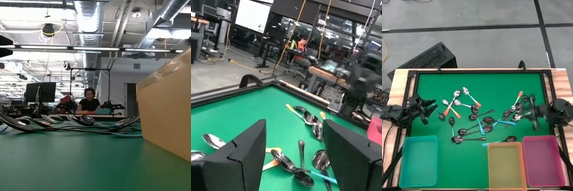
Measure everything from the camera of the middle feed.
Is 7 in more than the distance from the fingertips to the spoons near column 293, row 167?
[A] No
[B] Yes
A
